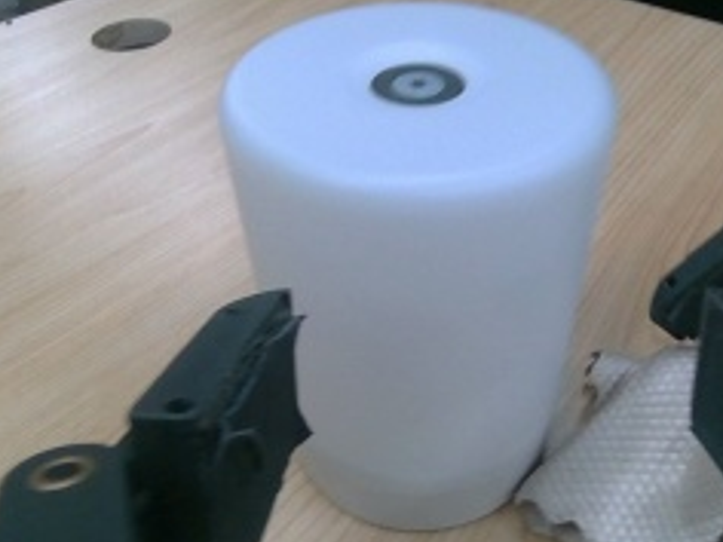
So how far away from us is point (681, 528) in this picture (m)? 0.162
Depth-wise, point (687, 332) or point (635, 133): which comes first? point (687, 332)
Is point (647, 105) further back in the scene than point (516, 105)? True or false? True
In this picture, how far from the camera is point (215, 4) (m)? 0.482
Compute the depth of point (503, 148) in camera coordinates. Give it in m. 0.122
